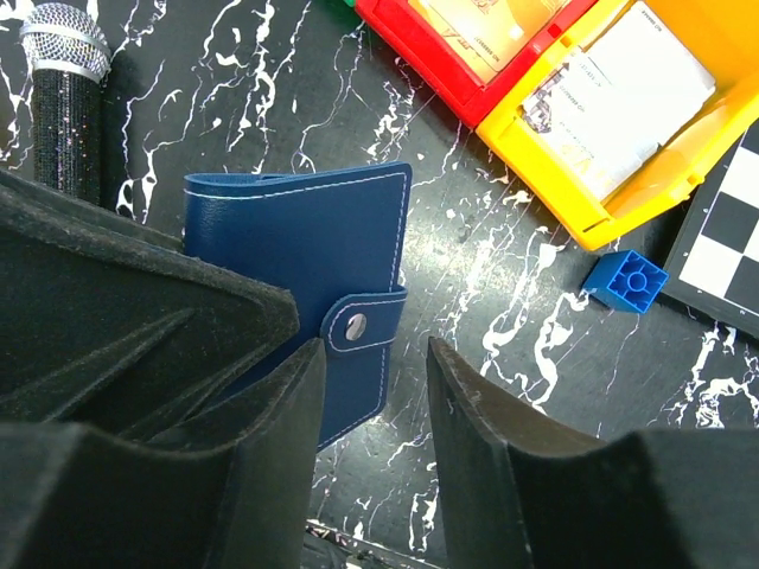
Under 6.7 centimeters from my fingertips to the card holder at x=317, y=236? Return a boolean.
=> true
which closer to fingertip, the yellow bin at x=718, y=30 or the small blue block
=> Nearer: the small blue block
